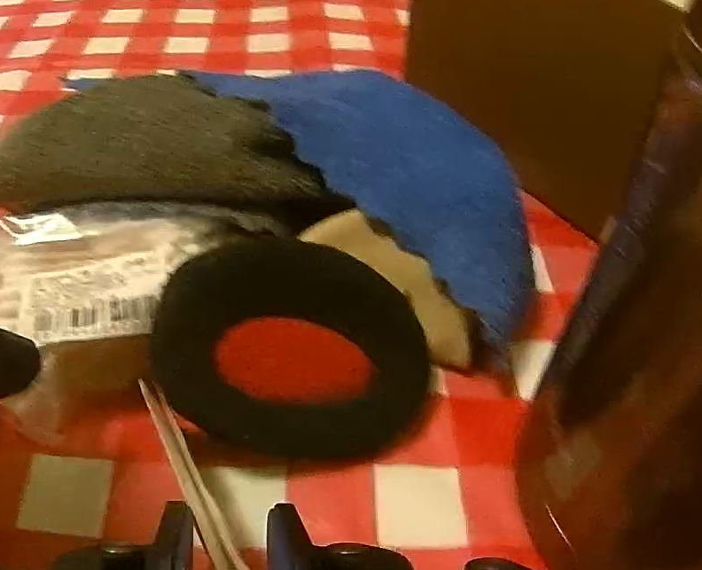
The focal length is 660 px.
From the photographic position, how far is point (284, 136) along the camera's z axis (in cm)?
22.3

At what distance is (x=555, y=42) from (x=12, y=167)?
0.221 m

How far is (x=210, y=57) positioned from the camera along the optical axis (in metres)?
0.395

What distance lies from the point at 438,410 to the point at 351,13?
13.62 inches

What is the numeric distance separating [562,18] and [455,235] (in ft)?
0.385

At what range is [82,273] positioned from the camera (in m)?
0.197

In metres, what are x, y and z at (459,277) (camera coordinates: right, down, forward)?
(0.034, -0.003, 0.207)

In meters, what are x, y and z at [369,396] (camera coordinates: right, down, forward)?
(0.006, 0.033, 0.195)

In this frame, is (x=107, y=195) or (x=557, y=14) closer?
(x=107, y=195)

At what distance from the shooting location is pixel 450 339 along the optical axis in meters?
0.215

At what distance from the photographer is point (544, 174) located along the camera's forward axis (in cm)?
29.7

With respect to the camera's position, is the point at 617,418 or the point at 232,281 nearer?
the point at 617,418

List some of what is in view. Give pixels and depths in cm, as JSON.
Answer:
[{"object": "blue cloth", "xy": [398, 163], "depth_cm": 21.9}, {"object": "thin white folded paper strip", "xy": [221, 528], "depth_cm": 15.5}]

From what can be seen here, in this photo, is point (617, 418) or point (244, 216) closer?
point (617, 418)

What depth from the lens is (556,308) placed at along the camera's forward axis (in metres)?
0.254

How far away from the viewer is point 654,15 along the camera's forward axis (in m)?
0.218

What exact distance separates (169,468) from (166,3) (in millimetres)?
401

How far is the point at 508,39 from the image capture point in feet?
0.909
